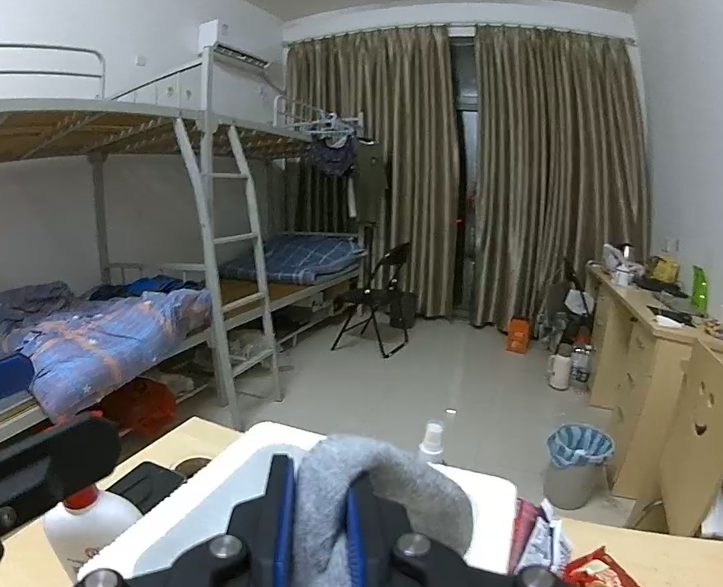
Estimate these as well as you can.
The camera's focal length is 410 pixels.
Give the depth of the grey sock seen at x=433, y=495 relative to the camera.
[A] 0.12 meters [B] 0.18 meters [C] 0.08 meters
[A]
Give the depth of point x=207, y=41 relative to the camera.
[A] 2.64 meters [B] 4.67 meters [C] 1.49 meters
[A]
Give the depth of point x=137, y=91 relative to the camera.
[A] 2.24 meters [B] 1.08 meters
[A]
Give the depth of point x=576, y=481 relative to the camera.
[A] 0.57 meters [B] 0.26 meters [C] 0.12 meters [D] 1.26 meters
[D]
Give the depth of point x=502, y=62 relative to the camera.
[A] 1.63 meters [B] 2.96 meters [C] 0.90 meters [D] 5.37 meters
[B]
Give the depth of point x=307, y=46 relative to the camera.
[A] 1.07 meters [B] 1.95 meters [C] 0.58 meters [D] 3.58 meters
[D]
Estimate, in the real 3D scene, the distance from point x=322, y=297 to the grey sock seen at x=433, y=495.
[A] 5.00 meters [B] 3.15 meters [C] 7.94 meters
[B]
